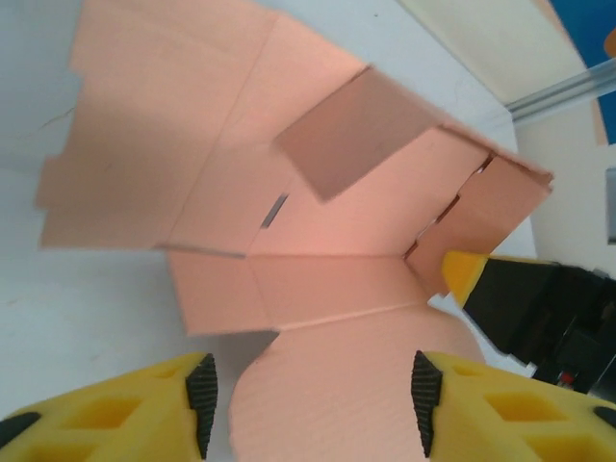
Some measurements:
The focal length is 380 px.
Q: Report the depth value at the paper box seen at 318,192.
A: 127 mm.
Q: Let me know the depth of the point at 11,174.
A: Estimated at 168 mm.
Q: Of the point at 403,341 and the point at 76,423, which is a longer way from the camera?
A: The point at 403,341 is deeper.
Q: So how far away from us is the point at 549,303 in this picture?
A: Close to 208 mm.
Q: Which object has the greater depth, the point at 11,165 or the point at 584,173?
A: The point at 584,173 sits farther back.
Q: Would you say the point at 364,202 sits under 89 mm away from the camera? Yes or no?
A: No
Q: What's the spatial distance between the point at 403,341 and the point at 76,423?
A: Estimated: 190 mm.
